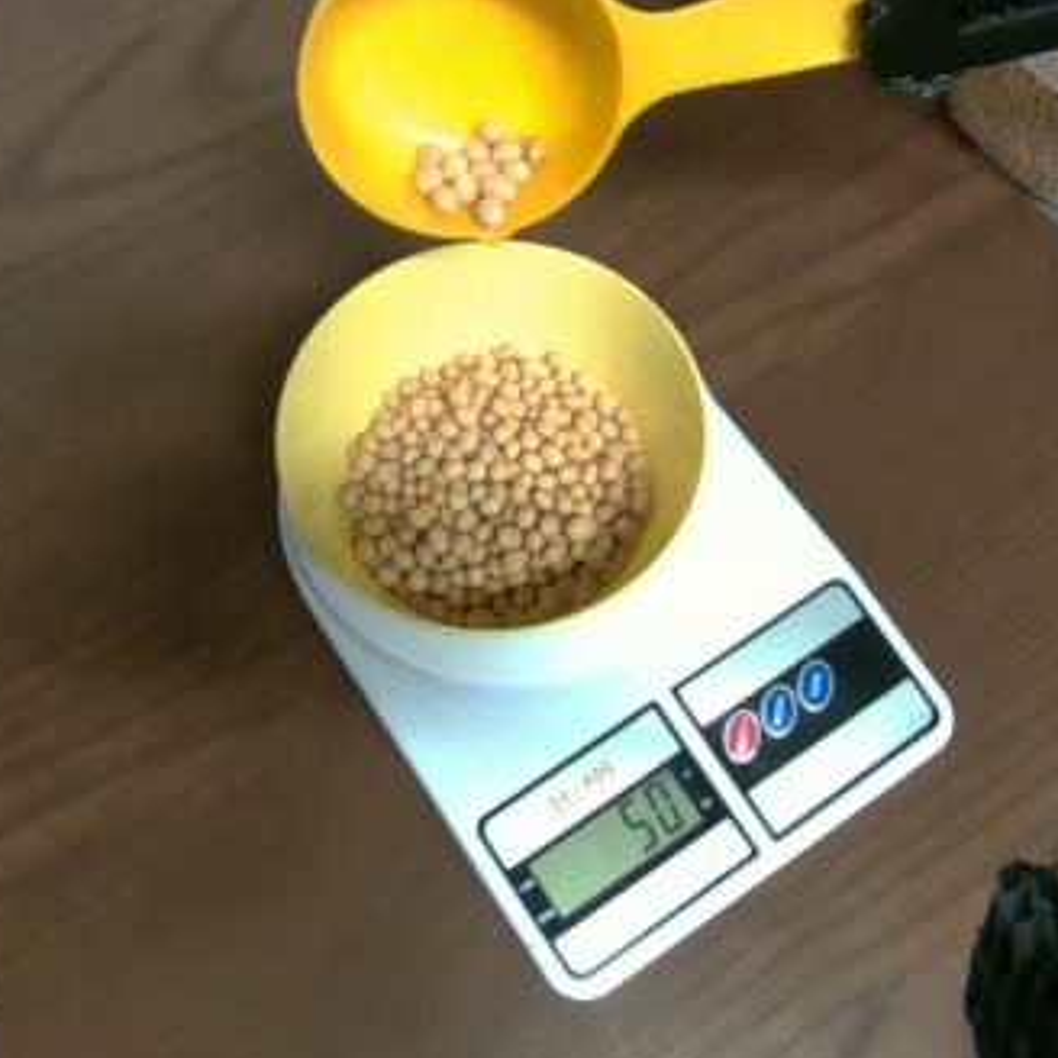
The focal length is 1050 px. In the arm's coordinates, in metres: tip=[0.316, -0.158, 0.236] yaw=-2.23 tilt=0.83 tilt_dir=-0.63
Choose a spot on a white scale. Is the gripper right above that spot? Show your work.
White scale: pixel (637, 785)
Where the gripper would land: (489, 970)
Gap right in the image ≈ 0.045 m
Gap up in the image ≈ 0.054 m
Image right, in the arm's axes = (cos(yaw), sin(yaw)) = (cos(-2.23), sin(-2.23)) = (-0.612, -0.790)
Image up, in the arm's axes = (-sin(yaw), cos(yaw)) = (0.790, -0.612)
Move = gap right × image right + gap up × image up = 0.045 × (-0.612, -0.790) + 0.054 × (0.790, -0.612) = (0.015, -0.069) m
Goal = tip + move = (0.316, -0.158) + (0.015, -0.069) = (0.331, -0.227) m
Length of the move = √(0.015² + (-0.069)²) = 0.071 m
Lined up (within 0.02 m)? 0.071 ≥ 0.02, so no
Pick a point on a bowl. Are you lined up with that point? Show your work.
Bowl: pixel (472, 298)
Where the gripper would land: (489, 970)
Gap right in the image ≈ -0.006 m
Gap up in the image ≈ 0.193 m
Image right, in the arm's axes = (cos(yaw), sin(yaw)) = (cos(-2.23), sin(-2.23)) = (-0.612, -0.790)
Image up, in the arm's axes = (-sin(yaw), cos(yaw)) = (0.790, -0.612)
Move = gap right × image right + gap up × image up = -0.006 × (-0.612, -0.790) + 0.193 × (0.790, -0.612) = (0.156, -0.113) m
Goal = tip + move = (0.316, -0.158) + (0.156, -0.113) = (0.472, -0.271) m
Length of the move = √(0.156² + (-0.113)²) = 0.193 m
Lined up (within 0.02 m)? 0.193 ≥ 0.02, so no
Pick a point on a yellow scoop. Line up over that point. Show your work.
Yellow scoop: pixel (427, 62)
Where the gripper would land: (489, 970)
Gap right in the image ≈ -0.013 m
Gap up in the image ≈ 0.175 m
Image right, in the arm's axes = (cos(yaw), sin(yaw)) = (cos(-2.23), sin(-2.23)) = (-0.612, -0.790)
Image up, in the arm's axes = (-sin(yaw), cos(yaw)) = (0.790, -0.612)
Move = gap right × image right + gap up × image up = -0.013 × (-0.612, -0.790) + 0.175 × (0.790, -0.612) = (0.146, -0.097) m
Goal = tip + move = (0.316, -0.158) + (0.146, -0.097) = (0.462, -0.255) m
Length of the move = √(0.146² + (-0.097)²) = 0.175 m
Lined up already (within 0.02 m)? 0.175 ≥ 0.02, so no
